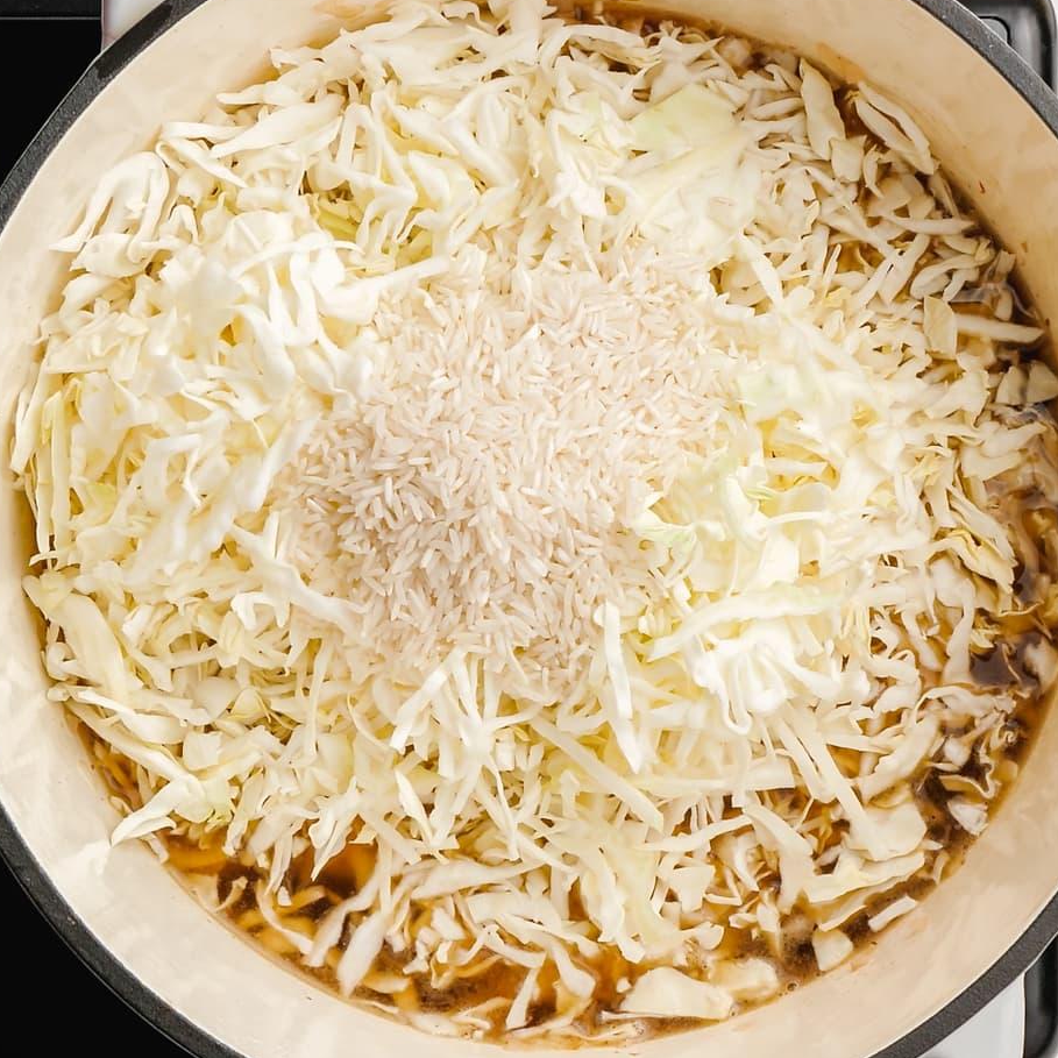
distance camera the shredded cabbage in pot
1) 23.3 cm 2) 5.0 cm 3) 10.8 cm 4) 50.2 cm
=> 4) 50.2 cm
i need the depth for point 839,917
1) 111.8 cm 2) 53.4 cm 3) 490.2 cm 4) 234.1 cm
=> 2) 53.4 cm
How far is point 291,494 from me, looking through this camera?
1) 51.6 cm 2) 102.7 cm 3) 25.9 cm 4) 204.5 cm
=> 1) 51.6 cm
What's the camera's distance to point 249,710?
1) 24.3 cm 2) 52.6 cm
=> 2) 52.6 cm
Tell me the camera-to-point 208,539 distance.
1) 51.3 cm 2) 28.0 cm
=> 1) 51.3 cm
